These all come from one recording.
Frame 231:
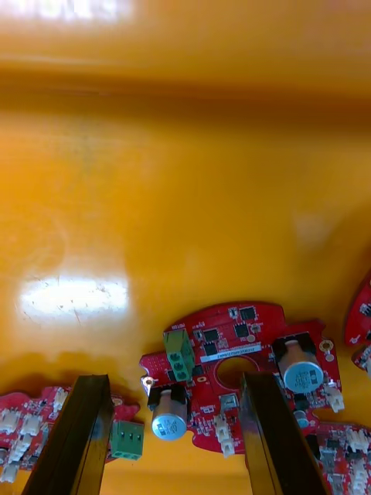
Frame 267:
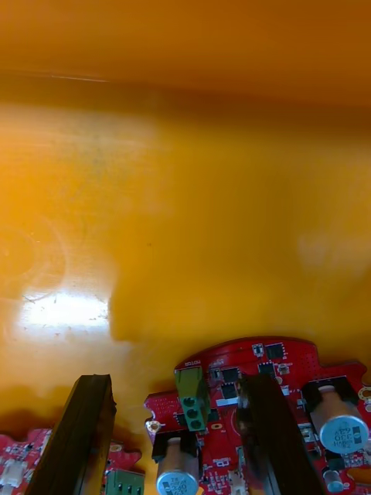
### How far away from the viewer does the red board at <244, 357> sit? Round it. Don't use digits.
eleven centimetres

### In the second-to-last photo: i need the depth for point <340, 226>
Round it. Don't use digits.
eleven centimetres

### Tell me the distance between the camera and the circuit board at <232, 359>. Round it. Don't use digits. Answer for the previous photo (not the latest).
fourteen centimetres

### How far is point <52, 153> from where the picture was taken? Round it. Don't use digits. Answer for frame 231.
ten centimetres

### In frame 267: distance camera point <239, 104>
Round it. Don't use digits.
eight centimetres

